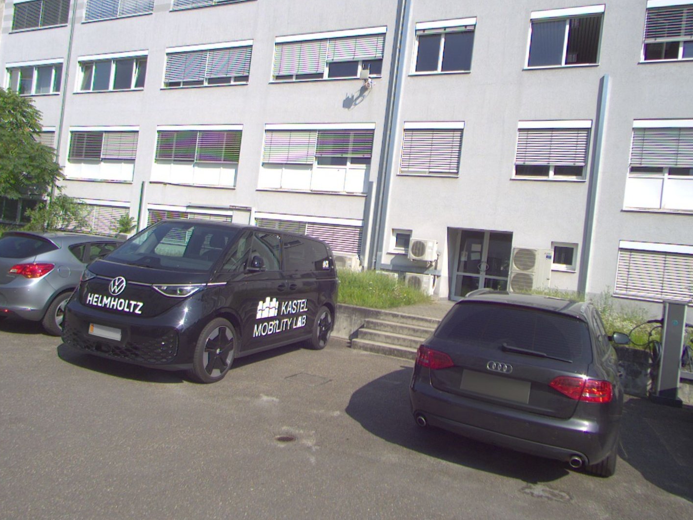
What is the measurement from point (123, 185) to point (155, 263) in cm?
1623

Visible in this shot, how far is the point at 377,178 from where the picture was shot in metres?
15.5

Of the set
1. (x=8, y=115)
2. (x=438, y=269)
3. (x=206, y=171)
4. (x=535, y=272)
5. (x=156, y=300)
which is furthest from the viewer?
(x=8, y=115)

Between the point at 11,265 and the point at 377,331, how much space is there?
579 cm

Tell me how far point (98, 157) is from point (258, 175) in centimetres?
1102

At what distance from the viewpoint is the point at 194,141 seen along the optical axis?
18833 mm

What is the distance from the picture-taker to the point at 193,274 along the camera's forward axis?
5.41 m

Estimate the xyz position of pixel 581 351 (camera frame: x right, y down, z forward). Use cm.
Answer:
(180, 68, 369)

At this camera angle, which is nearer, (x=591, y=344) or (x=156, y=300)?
(x=591, y=344)

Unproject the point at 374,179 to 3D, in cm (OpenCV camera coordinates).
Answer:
(90, -247, 1551)

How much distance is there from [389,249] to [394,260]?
1.25 feet

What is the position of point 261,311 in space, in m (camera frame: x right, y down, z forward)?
(-1.12, 0.66, 6.34)

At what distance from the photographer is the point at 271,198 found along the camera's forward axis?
56.0 feet

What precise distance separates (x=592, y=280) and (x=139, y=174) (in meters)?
17.0

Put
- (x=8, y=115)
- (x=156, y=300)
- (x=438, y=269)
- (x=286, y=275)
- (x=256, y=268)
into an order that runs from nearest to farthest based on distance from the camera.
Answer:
(x=156, y=300), (x=256, y=268), (x=286, y=275), (x=438, y=269), (x=8, y=115)

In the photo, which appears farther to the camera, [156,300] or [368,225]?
[368,225]

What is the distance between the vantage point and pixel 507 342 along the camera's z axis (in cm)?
405

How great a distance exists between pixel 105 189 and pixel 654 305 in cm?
2032

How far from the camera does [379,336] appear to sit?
881cm

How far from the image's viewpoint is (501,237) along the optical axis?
16.7 metres

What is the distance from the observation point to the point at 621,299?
1253 centimetres

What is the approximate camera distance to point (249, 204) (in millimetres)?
17449

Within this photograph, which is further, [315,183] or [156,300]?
[315,183]
